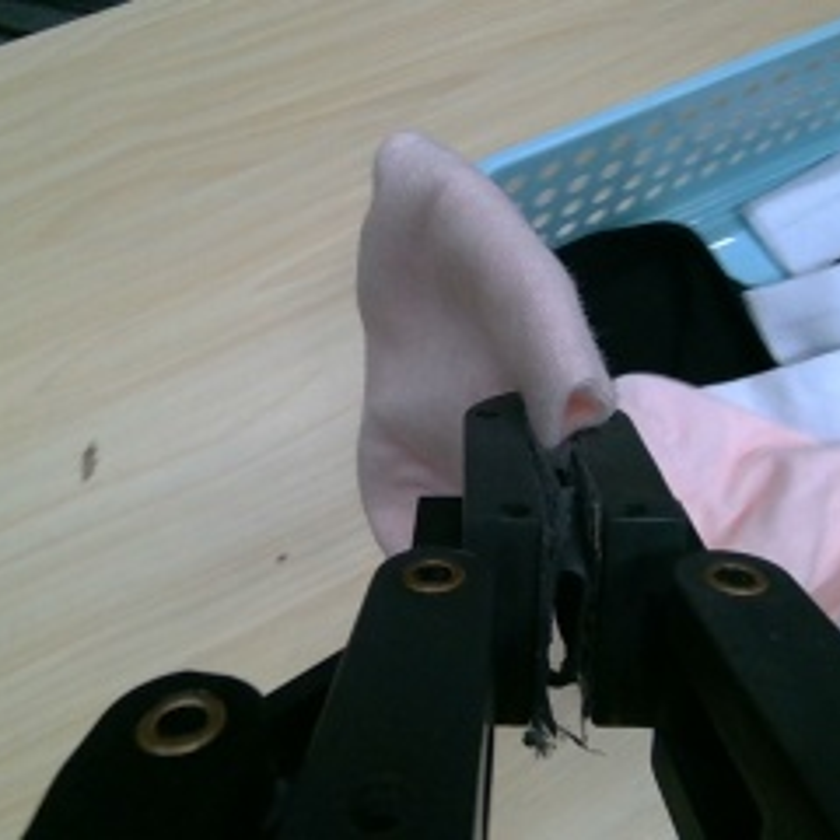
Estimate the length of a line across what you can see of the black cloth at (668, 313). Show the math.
Physical size ≈ 7.5 cm
Edge pixels: (630, 230), (700, 383)
Apparent size = sqrt((700 - 630)^2 + (383 - 230)^2) = 168 px
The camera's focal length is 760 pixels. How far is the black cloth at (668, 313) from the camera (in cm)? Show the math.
Distance = focal length * physical size / apparent size = 760 * 7.5 / 168 = 33.9 cm
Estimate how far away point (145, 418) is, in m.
0.32
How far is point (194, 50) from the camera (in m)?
0.37
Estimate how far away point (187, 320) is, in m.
0.33
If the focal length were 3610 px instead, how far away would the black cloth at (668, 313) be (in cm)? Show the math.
Distance = focal length * physical size / apparent size = 3610 * 7.5 / 168 = 161.2 cm
